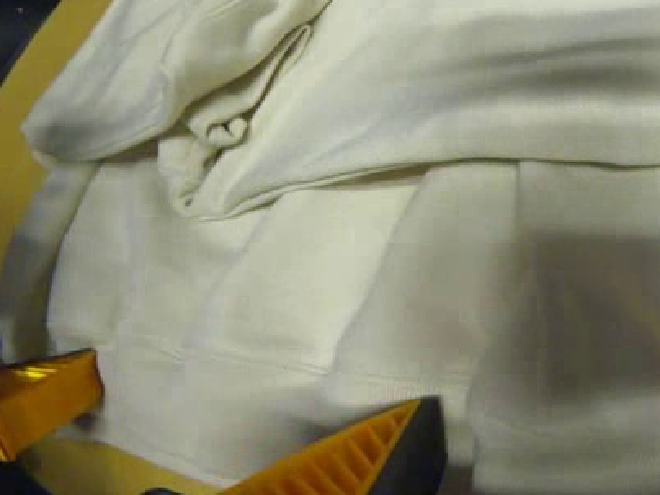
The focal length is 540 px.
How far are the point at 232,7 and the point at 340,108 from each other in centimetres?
7.8

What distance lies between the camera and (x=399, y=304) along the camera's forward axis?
16.0 centimetres

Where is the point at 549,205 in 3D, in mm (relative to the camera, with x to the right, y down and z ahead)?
(66, -14, 147)

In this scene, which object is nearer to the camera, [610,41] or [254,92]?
[610,41]

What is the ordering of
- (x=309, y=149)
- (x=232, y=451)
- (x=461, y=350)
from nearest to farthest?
(x=461, y=350) < (x=232, y=451) < (x=309, y=149)

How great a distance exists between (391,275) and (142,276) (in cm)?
13.9

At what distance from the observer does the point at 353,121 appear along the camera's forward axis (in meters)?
0.206

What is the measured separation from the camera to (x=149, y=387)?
0.689 feet

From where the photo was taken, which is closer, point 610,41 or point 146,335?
point 610,41

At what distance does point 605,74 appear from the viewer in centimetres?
15.0

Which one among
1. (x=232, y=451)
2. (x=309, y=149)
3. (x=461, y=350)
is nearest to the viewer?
(x=461, y=350)

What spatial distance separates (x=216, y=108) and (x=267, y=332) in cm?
11.8

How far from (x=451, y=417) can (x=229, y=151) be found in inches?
6.45

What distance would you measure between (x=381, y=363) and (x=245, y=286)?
6.4cm

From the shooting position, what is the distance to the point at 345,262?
186 millimetres

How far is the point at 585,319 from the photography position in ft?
0.428

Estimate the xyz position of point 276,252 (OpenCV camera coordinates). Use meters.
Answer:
(-0.020, 0.002, 0.198)

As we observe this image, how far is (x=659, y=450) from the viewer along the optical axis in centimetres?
11.0

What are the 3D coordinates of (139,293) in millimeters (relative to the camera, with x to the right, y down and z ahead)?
(-95, 26, 243)

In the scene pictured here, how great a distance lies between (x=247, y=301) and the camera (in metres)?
0.193

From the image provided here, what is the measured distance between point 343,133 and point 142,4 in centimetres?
30.3

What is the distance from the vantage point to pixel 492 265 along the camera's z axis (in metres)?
0.150

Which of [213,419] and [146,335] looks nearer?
[213,419]
